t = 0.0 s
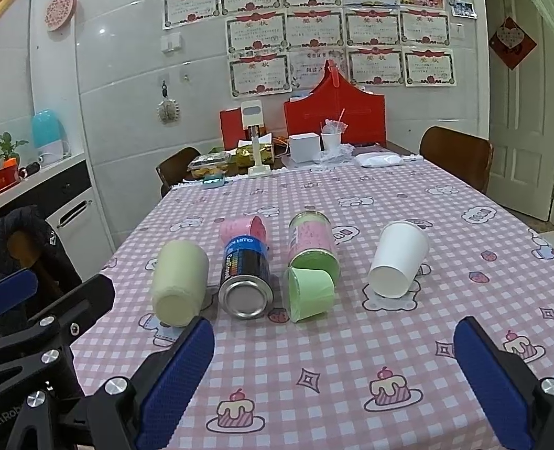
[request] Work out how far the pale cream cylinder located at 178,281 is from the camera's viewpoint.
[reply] 1.2 ft
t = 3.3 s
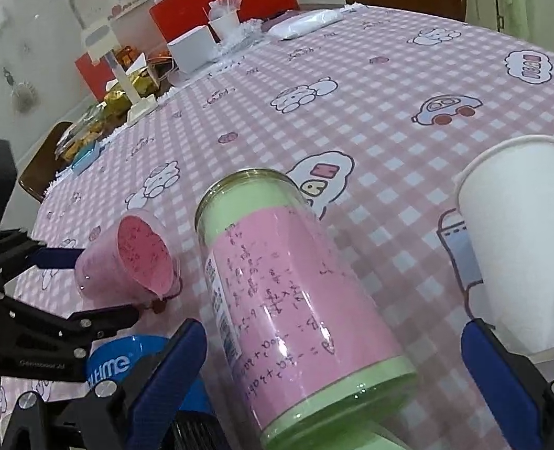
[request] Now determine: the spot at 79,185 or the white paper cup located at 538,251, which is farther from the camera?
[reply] the spot at 79,185
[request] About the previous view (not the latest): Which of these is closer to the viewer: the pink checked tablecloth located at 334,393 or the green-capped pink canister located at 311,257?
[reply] the pink checked tablecloth
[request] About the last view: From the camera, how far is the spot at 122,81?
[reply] 1.9 ft
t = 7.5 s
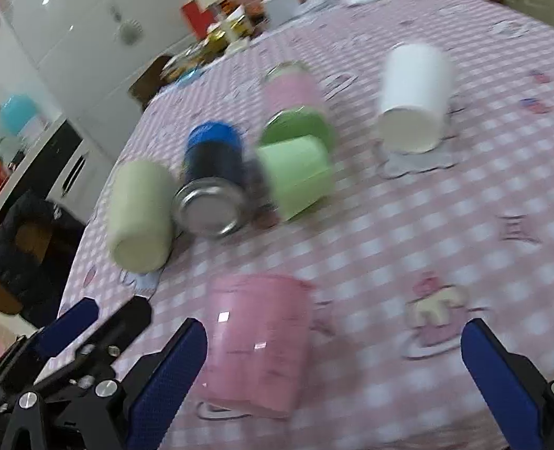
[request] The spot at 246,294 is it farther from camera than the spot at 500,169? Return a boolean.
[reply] false
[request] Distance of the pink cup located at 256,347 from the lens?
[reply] 0.5 ft
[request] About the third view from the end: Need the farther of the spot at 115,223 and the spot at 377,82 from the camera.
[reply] the spot at 115,223
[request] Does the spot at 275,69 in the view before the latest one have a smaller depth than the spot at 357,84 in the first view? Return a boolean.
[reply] true
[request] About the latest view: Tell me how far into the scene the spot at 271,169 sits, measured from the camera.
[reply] 0.7 ft
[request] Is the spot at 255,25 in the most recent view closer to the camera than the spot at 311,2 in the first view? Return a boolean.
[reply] true
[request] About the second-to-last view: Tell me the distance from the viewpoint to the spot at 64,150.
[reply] 2.1 ft
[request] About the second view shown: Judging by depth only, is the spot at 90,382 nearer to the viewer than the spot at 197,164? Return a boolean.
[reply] true
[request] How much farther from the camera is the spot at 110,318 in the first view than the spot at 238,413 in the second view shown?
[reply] 0.9 ft
